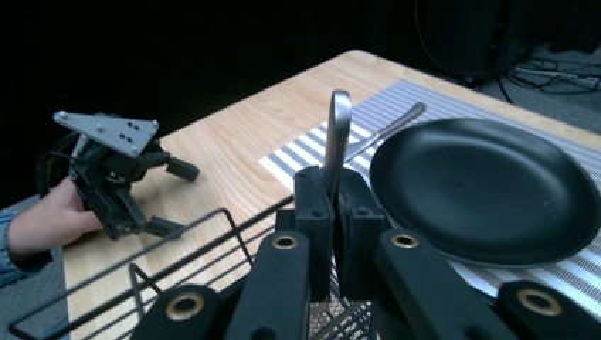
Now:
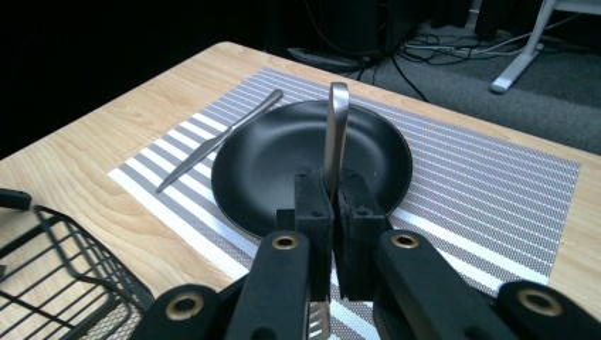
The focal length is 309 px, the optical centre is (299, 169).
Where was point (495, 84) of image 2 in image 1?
out of view
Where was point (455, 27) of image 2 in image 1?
[581, 53]
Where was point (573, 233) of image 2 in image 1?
out of view
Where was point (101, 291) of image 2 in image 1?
hidden
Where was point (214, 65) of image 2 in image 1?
[348, 72]
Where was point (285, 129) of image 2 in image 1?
[436, 143]
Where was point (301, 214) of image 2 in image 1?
on the gripper
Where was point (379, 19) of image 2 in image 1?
[492, 38]
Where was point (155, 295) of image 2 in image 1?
hidden
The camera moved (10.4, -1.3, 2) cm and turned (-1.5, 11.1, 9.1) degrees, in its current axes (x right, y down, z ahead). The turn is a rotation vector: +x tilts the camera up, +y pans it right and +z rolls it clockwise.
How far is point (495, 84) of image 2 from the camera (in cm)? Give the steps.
In image 1: out of view, so can't triangulate
Depth by eye ≈ 137.5 cm
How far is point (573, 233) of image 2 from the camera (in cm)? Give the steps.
In image 1: out of view, so can't triangulate
Depth by eye ≈ 26.7 cm
